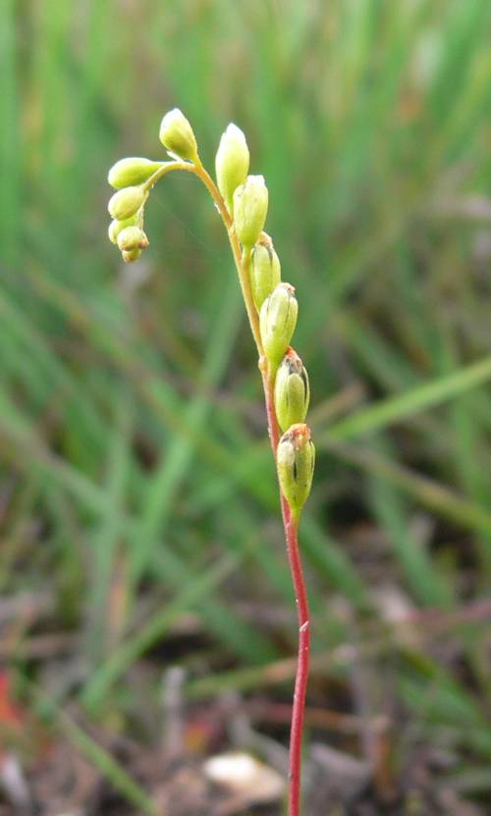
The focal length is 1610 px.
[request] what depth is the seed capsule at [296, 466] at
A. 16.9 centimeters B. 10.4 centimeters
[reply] B
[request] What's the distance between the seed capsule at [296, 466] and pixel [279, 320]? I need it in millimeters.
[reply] 10 millimeters
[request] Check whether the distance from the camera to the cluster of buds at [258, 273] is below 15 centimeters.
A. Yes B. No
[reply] A
